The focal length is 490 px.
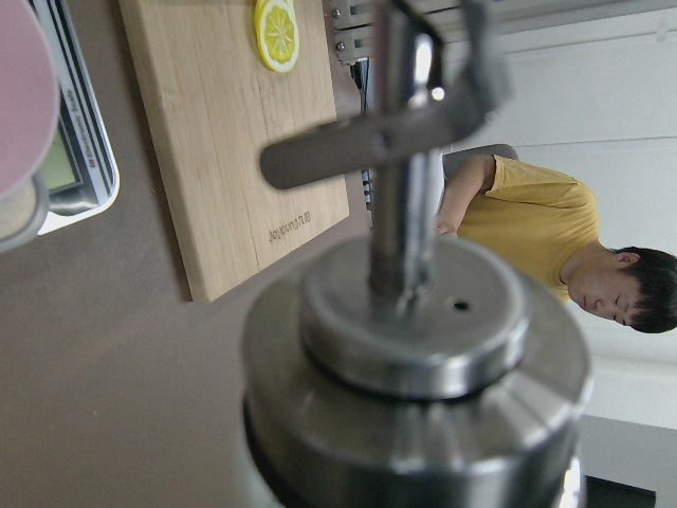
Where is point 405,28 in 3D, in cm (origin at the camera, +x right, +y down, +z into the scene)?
(1.3, -4.4, 9.7)

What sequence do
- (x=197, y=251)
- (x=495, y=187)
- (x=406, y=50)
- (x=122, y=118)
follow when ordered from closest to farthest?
(x=406, y=50) → (x=122, y=118) → (x=197, y=251) → (x=495, y=187)

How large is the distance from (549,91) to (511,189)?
1.089 metres

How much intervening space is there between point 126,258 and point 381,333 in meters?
0.249

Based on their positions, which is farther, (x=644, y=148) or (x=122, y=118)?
(x=644, y=148)

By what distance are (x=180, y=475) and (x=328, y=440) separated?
11.15 inches

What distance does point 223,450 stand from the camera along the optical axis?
0.375 metres

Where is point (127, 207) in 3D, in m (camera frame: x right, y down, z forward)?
(-0.136, -0.029, 0.313)

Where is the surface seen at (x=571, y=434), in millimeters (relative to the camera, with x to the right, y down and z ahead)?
(52, 41, 109)

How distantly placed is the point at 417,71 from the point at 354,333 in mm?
57

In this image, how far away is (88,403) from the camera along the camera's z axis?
28.5 cm

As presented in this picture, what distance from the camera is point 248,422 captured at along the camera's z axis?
12.3 centimetres

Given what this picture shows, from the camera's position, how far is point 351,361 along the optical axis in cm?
10.9

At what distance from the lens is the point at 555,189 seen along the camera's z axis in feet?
4.162

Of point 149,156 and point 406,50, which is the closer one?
point 406,50

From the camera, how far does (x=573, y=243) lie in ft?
4.139

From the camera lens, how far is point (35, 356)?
0.856ft

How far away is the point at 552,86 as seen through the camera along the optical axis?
209.7cm

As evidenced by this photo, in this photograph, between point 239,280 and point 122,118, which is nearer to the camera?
point 122,118

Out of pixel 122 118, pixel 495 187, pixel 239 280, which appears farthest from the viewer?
pixel 495 187

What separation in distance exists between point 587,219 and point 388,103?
1318mm

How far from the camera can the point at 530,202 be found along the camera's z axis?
1291 millimetres

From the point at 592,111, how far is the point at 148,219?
2164mm
